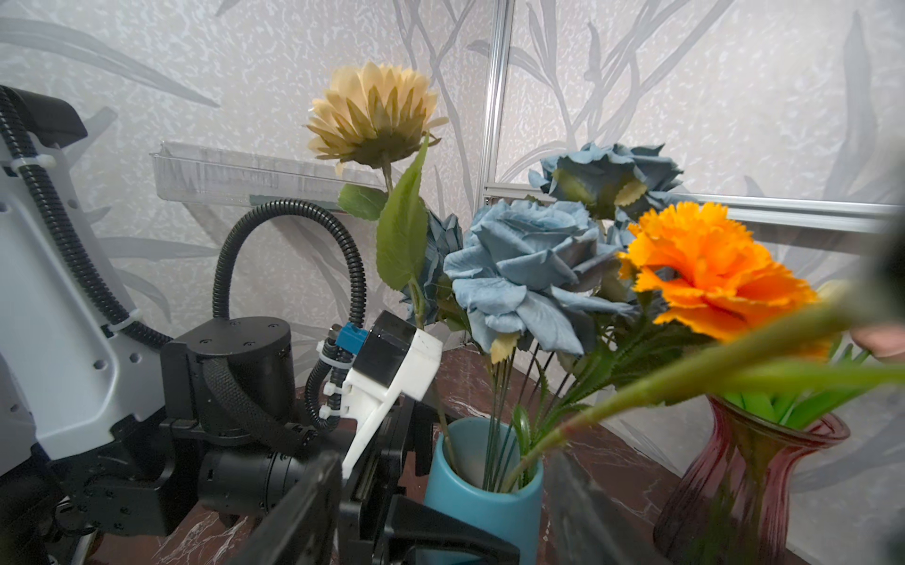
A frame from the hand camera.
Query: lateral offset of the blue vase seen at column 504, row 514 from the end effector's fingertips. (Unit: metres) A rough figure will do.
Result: Around 0.03 m to the right.
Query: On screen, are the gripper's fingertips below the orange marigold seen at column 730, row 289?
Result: Yes.
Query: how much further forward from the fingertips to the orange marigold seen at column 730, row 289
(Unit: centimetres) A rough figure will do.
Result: About 3 cm, forward only.
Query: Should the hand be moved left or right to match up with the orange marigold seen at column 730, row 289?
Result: Right, that's it.
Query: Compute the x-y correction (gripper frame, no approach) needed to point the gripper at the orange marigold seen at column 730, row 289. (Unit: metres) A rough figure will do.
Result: You'd move 0.10 m to the right and 0.04 m up.
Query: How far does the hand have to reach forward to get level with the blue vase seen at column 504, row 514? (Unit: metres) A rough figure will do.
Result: It's 0.04 m.
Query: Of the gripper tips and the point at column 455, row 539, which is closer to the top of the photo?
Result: The gripper tips are closer to the top edge than the point at column 455, row 539.
